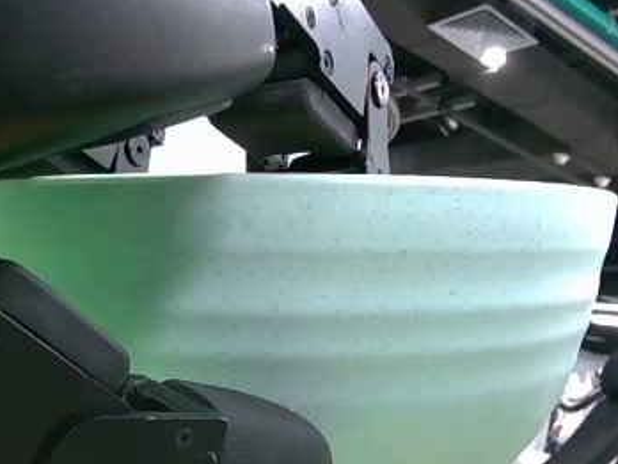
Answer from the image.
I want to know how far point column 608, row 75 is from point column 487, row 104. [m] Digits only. 0.957
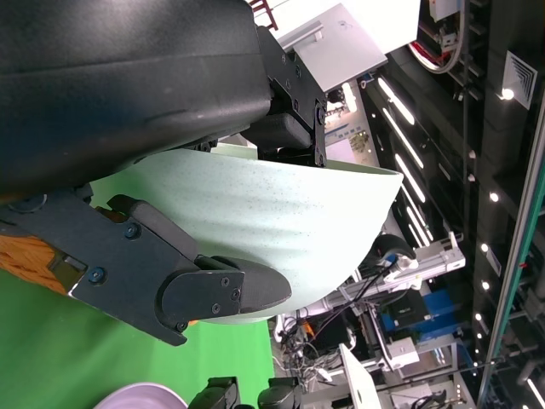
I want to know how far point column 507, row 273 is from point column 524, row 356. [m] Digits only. 1.876
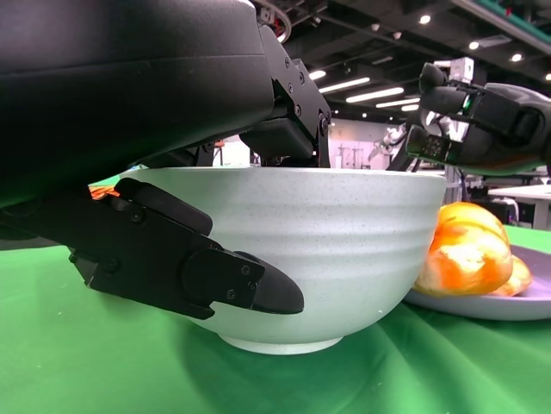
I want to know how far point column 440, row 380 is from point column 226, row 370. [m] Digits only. 0.117
